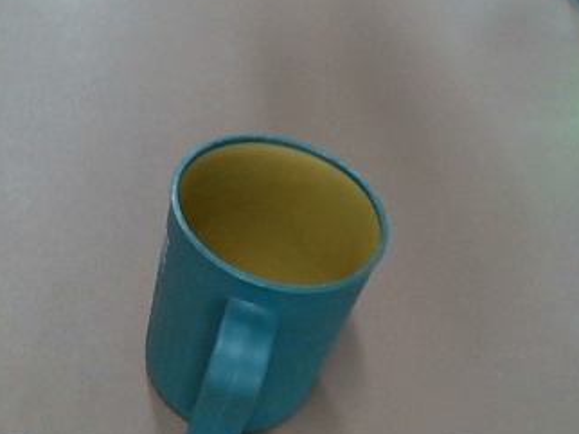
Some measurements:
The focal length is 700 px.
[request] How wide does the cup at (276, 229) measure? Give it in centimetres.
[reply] 7.1 cm
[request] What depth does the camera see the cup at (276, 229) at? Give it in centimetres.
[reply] 30.1 cm
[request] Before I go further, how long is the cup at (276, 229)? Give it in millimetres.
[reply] 119 mm
